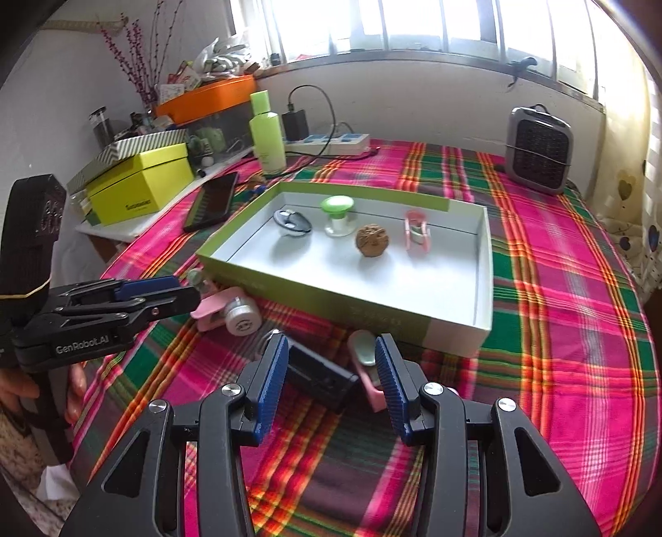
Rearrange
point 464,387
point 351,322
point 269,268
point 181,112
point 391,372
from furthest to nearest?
point 181,112 > point 269,268 > point 351,322 > point 464,387 > point 391,372

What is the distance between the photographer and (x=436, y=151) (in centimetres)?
42.4

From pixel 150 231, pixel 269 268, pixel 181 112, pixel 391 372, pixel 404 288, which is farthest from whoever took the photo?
pixel 181 112

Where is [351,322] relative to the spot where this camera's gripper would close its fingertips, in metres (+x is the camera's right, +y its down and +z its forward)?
(0.014, -0.006, 0.045)

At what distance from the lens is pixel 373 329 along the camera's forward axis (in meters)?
0.17

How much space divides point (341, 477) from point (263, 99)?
475mm

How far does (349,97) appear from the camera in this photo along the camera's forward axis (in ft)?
1.70

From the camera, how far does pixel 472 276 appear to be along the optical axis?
0.639 ft

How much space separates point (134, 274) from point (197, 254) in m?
0.16

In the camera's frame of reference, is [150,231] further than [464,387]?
Yes

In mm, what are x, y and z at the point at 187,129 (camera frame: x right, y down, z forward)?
(-337, -352, 463)

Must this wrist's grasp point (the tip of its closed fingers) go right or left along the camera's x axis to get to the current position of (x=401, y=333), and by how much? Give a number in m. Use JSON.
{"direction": "right", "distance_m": 0.046}

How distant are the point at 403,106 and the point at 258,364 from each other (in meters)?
0.63

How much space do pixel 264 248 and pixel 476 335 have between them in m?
0.21

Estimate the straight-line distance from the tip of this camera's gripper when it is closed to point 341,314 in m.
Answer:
0.04

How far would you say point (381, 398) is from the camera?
125 mm

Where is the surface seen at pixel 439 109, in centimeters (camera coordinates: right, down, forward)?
(25.7, -39.1, 45.6)

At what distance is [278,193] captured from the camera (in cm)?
30.2

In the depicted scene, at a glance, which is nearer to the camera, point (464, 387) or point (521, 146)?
point (464, 387)

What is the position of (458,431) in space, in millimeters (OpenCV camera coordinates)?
(37, 44, 56)

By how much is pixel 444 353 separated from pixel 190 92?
68.8 centimetres

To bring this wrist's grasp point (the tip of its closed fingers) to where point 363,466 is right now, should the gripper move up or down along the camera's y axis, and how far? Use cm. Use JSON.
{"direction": "down", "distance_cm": 6.9}

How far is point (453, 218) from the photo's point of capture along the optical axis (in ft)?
0.76

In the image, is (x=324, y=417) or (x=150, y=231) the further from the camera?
(x=150, y=231)

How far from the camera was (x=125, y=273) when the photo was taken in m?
0.28

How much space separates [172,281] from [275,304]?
0.308ft

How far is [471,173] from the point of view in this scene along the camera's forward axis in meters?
0.34
